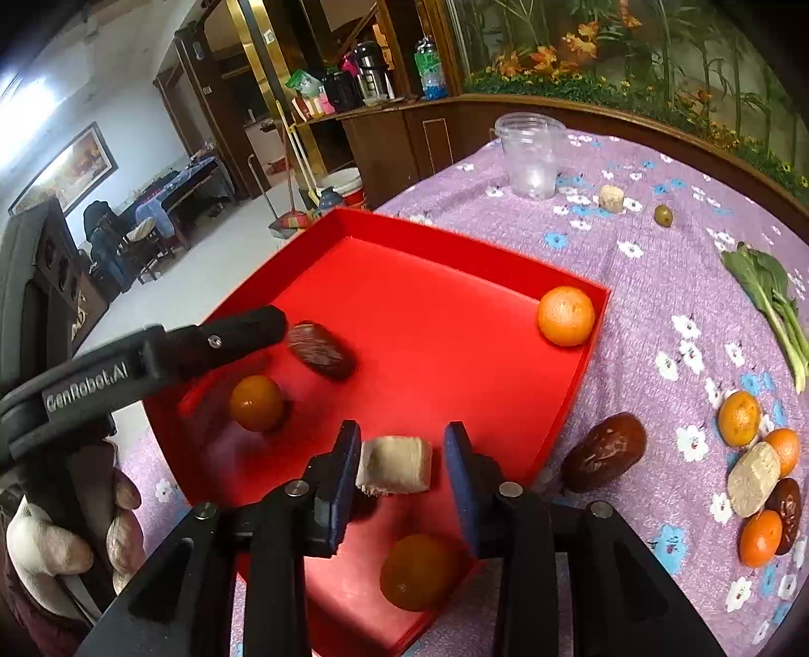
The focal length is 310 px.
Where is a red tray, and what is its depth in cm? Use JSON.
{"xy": [405, 252], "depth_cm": 24.5}
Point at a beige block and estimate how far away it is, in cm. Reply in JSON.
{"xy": [395, 465], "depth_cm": 12.5}
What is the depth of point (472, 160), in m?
0.36
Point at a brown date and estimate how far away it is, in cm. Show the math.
Position in the image: (321, 350)
Endpoints: (308, 367), (334, 335)
Span in pixels = sqrt((334 - 308)^2 + (367 - 335)^2) = 41 px
Physical span: about 2.5 cm
Distance from the camera = focal length * physical span / span in pixels = 310 * 2.5 / 41 = 18.9 cm
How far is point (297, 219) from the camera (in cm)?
198.3
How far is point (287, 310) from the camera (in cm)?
23.5
